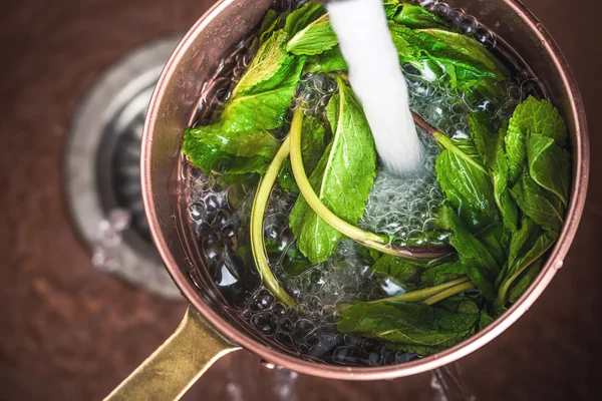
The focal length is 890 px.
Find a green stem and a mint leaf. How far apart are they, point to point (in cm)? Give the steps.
Green stem: at (259, 226), depth ≈ 27.9 cm
Mint leaf: at (337, 178), depth ≈ 27.0 cm
Difference across the image ≈ 2.8 cm
Depth difference = 27.9 - 27.0 = 0.9 cm
Total distance = sqrt(difference across the image^2 + depth difference^2) = sqrt(2.8^2 + 0.9^2) = 2.9 cm
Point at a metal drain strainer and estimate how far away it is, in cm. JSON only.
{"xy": [117, 169], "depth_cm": 40.8}
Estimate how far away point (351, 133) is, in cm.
27.5
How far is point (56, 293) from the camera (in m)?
0.41
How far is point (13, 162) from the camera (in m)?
0.42
